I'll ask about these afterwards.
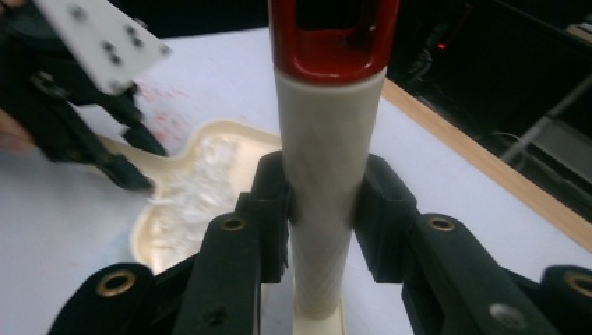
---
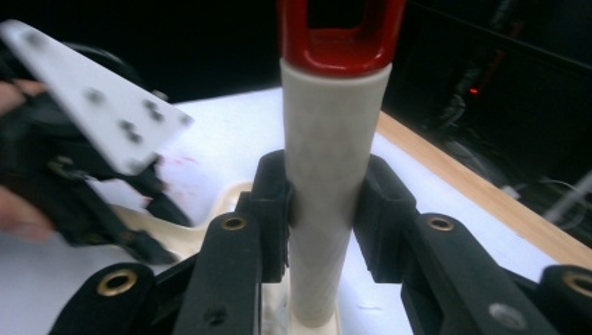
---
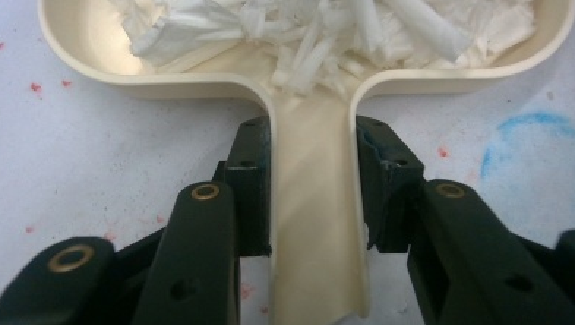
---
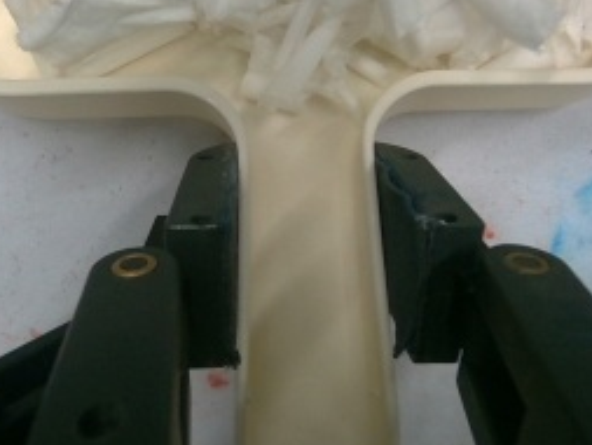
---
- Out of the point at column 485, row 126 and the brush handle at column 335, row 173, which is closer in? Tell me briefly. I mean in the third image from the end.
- The brush handle at column 335, row 173, I think.
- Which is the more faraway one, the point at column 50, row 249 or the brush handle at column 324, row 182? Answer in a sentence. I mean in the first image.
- It would be the point at column 50, row 249.
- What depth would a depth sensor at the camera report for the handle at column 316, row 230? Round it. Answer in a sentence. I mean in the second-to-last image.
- The handle at column 316, row 230 sits about 10 centimeters away.
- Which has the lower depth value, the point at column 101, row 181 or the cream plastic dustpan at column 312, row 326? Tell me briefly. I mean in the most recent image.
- The cream plastic dustpan at column 312, row 326, it seems.
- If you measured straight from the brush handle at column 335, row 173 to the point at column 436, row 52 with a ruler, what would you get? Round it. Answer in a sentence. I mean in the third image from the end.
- I get 146 centimeters.
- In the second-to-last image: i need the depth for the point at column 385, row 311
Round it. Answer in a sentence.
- It's roughly 11 centimeters from the lens.
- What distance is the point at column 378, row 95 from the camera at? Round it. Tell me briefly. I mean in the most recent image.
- Around 10 centimeters.
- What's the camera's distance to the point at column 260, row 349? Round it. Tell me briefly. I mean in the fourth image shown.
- Around 9 centimeters.
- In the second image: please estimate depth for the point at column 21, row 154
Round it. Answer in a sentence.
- The camera is 15 centimeters from the point at column 21, row 154.
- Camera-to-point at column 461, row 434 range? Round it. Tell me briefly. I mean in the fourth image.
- Depth: 11 centimeters.
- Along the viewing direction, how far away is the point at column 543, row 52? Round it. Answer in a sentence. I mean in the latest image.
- The camera is 10 centimeters from the point at column 543, row 52.
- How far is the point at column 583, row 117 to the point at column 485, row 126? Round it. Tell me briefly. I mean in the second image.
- roughly 48 centimeters
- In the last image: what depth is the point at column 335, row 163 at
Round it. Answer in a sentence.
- I'd estimate 10 centimeters.
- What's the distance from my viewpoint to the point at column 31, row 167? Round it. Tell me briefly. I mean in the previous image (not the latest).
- Estimated at 12 centimeters.
